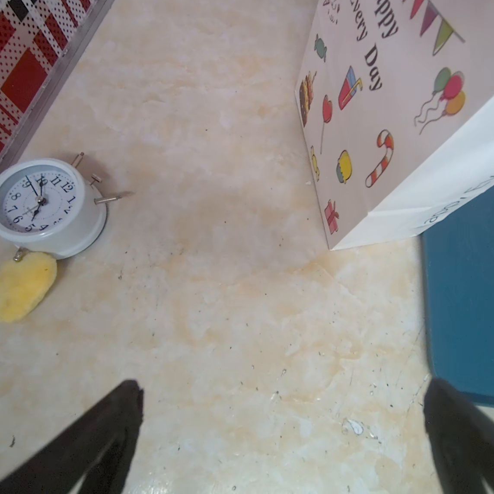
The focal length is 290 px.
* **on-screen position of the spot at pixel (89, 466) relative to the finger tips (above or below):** below
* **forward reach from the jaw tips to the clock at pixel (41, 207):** 20 centimetres
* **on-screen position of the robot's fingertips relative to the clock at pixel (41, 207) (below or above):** below
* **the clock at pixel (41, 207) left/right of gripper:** left
